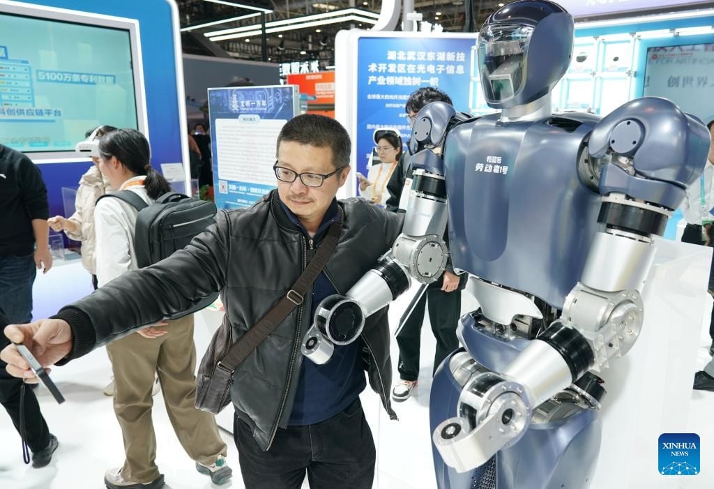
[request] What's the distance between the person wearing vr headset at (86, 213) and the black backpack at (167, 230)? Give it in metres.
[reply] 1.35 m
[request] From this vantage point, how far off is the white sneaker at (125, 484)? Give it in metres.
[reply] 3.39 m
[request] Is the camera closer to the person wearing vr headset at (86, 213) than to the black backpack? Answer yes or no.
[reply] No
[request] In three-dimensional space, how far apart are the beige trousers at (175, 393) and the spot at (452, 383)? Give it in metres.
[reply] 1.48 m
